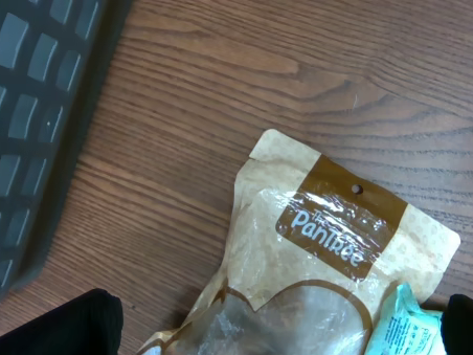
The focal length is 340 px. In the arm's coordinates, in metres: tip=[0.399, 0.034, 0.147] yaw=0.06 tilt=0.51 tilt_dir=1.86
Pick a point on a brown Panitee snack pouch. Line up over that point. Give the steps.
Brown Panitee snack pouch: at (330, 241)
Going straight down, the gripper lands at: (302, 249)
Offset right in the image ≈ 0.018 m
Offset up in the image ≈ 0.005 m
Image right, in the arm's axes = (cos(yaw), sin(yaw)) = (cos(0.06), sin(0.06)) = (0.998, 0.060)
Image up, in the arm's axes = (-sin(yaw), cos(yaw)) = (-0.060, 0.998)
Move = offset right · image right + offset up · image up = 0.018 · (0.998, 0.060) + 0.005 · (-0.060, 0.998) = (0.018, 0.006) m
Goal = tip + move = (0.399, 0.034) + (0.018, 0.006) = (0.417, 0.040) m
Length of the move = √(0.018² + 0.006²) = 0.019 m
Lined up before moving (within 0.02 m)? 0.019 < 0.02, so yes
